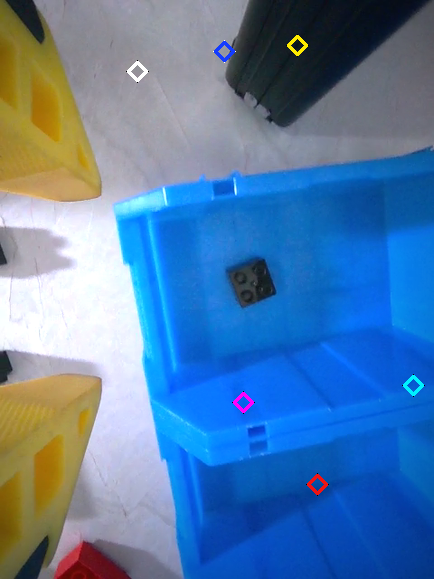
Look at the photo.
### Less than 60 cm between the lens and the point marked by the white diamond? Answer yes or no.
yes

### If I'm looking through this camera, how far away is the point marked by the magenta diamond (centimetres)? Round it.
~23 cm

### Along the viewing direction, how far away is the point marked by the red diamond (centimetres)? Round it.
~35 cm

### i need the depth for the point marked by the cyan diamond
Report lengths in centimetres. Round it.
~22 cm

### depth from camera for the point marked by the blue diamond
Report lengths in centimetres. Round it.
~28 cm

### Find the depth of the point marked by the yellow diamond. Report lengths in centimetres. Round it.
~17 cm

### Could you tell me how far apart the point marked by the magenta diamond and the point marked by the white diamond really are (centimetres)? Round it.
~26 cm

